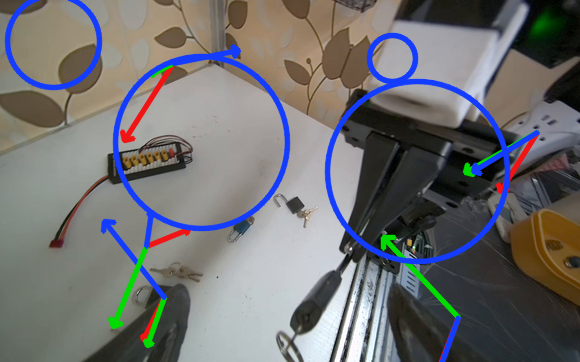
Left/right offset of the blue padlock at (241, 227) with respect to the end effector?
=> Left: 9.3 cm.
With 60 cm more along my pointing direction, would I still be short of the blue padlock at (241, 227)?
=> No.
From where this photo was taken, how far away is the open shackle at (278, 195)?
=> 48.0 cm.
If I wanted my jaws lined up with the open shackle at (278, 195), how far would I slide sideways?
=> Left: 2.0 cm.
